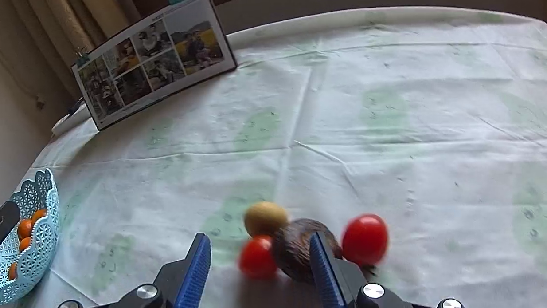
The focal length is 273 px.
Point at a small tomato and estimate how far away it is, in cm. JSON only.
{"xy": [259, 258], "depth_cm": 15.1}
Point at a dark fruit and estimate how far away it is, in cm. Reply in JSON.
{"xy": [296, 250], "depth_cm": 13.5}
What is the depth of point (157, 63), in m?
0.406
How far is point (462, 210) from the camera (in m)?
0.138
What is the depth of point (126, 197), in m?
0.276
